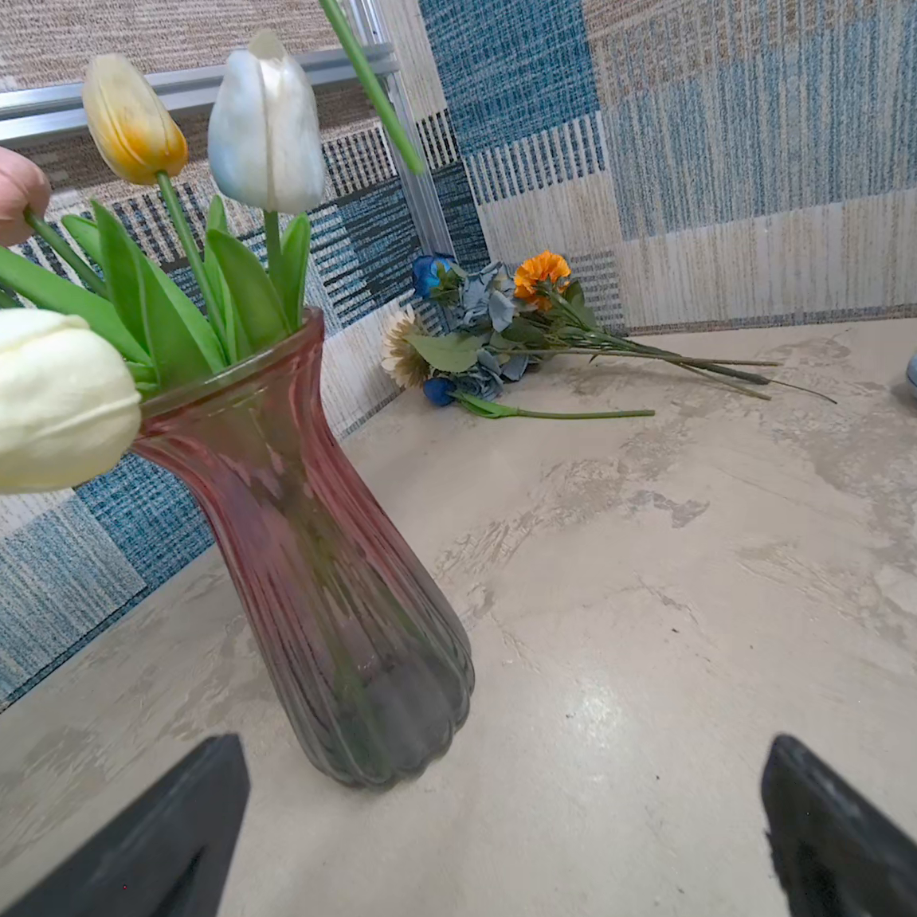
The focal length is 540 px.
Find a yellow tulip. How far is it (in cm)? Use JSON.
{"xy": [132, 127], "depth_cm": 22.1}
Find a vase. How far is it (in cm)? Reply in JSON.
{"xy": [350, 616], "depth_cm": 24.5}
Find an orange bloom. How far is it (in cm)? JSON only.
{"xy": [546, 267], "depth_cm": 64.4}
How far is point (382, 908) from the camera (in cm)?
23.7
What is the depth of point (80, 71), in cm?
49.3
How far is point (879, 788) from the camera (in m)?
0.218
